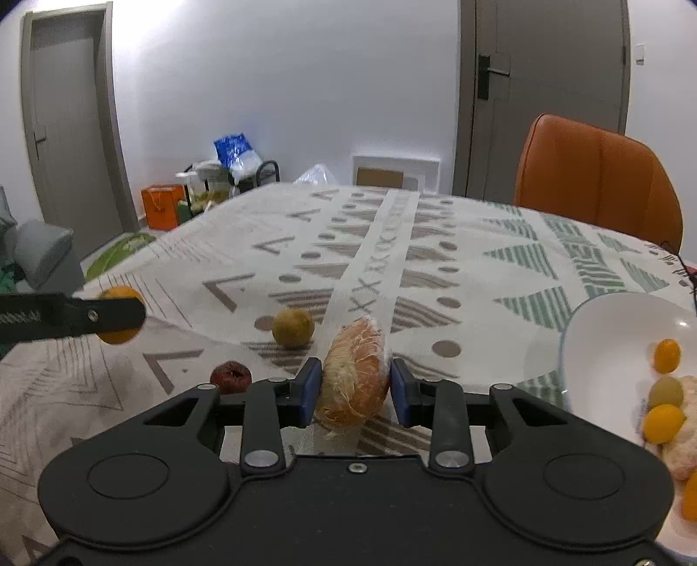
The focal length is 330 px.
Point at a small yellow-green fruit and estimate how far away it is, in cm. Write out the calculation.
Pixel: (293, 327)
Edges: (271, 326), (314, 330)
Span in the image = sqrt((314 - 271)^2 + (330 - 326)^2) = 43 px
Physical span: about 2.7 cm
Depth = focal length * physical span / span in the image = 330 * 2.7 / 43 = 20.7 cm
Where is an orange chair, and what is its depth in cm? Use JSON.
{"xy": [597, 174], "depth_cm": 55.9}
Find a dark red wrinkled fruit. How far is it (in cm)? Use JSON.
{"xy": [231, 375], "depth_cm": 16.5}
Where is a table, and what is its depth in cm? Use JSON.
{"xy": [436, 270], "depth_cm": 27.7}
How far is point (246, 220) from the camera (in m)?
0.393
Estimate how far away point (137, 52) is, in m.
1.538
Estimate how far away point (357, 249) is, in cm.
31.0
